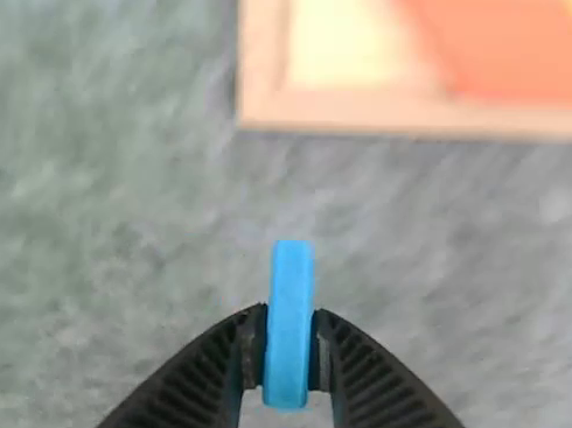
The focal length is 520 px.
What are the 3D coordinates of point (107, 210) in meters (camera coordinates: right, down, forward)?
(-0.052, -0.001, 0.159)

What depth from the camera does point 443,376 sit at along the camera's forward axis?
207 millimetres

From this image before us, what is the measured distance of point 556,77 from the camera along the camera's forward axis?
14.4 cm

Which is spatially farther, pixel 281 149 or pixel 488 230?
pixel 488 230

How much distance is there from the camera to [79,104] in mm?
146

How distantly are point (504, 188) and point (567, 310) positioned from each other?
66 mm

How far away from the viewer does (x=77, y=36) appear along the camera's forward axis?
5.44 inches

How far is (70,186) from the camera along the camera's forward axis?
6.09 inches

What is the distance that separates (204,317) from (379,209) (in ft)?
0.230

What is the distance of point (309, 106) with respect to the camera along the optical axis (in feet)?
0.470

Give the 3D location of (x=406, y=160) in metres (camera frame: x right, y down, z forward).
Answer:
(0.038, -0.017, 0.162)

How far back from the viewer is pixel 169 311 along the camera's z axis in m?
0.179

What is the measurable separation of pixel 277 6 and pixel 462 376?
0.518 feet

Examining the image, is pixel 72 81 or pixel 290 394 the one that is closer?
pixel 290 394

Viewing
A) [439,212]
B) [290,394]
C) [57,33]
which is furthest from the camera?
[439,212]

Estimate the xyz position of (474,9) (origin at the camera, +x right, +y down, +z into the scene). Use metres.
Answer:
(0.048, -0.052, 0.134)

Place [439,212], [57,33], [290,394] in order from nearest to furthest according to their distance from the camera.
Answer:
[290,394], [57,33], [439,212]

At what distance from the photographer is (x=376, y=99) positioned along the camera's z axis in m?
0.144

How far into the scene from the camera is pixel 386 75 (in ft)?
0.480

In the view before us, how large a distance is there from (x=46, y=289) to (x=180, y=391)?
89mm

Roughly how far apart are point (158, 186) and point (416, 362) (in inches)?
4.67

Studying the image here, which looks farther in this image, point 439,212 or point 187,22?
point 439,212

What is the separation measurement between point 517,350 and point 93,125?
0.174m
